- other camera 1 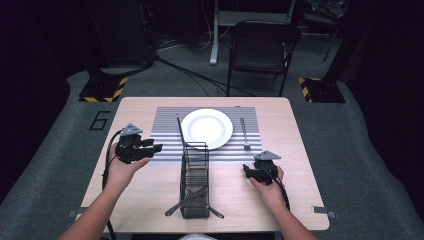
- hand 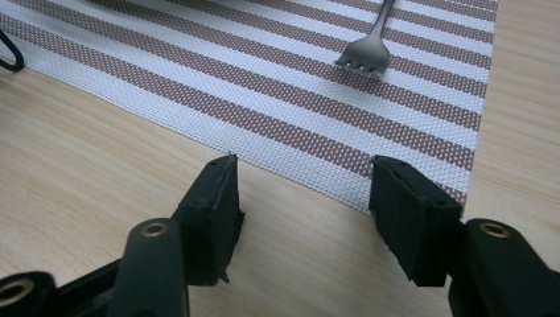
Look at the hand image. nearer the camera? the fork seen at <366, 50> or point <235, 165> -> point <235, 165>
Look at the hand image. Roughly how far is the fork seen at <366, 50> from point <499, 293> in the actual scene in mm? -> 132
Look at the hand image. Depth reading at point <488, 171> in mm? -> 119
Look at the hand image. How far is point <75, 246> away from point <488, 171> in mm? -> 164
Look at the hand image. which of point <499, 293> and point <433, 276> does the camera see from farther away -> point <433, 276>
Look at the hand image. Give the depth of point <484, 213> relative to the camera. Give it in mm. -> 110
